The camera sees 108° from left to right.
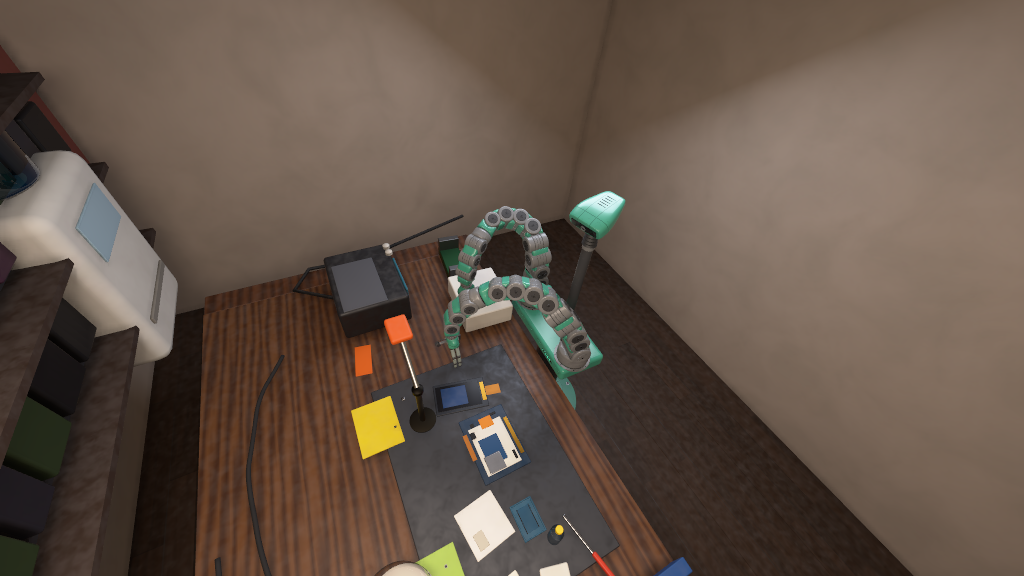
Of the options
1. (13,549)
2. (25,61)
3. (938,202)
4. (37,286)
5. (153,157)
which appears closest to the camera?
(13,549)

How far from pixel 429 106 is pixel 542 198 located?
1.532 m

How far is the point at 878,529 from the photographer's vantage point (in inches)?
87.44

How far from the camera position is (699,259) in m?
2.807

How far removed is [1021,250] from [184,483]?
4.088 meters

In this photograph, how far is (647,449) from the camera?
8.183 feet

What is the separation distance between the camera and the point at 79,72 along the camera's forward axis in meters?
1.852

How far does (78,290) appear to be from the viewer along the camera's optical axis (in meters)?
1.474

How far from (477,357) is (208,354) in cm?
133.7

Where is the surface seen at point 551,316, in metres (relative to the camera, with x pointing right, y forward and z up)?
(0.168, 1.604, -0.121)

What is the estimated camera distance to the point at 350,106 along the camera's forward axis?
98.68 inches

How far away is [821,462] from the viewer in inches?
95.00

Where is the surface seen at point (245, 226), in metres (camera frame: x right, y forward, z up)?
(-1.917, 2.709, 0.442)

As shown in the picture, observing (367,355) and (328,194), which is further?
(328,194)

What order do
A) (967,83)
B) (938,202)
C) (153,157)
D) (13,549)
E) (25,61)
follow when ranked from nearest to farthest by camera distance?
(13,549) → (967,83) → (938,202) → (25,61) → (153,157)

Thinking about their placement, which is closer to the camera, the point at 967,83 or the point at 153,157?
the point at 967,83

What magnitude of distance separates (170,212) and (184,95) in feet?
2.557

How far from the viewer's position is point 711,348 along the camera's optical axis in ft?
9.636

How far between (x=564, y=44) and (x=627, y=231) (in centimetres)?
159.2

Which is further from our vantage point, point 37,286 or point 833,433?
point 833,433

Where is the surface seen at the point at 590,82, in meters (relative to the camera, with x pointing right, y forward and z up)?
(0.676, 3.243, 1.769)

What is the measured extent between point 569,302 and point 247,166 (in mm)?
2263

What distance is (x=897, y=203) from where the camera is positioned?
175.2cm
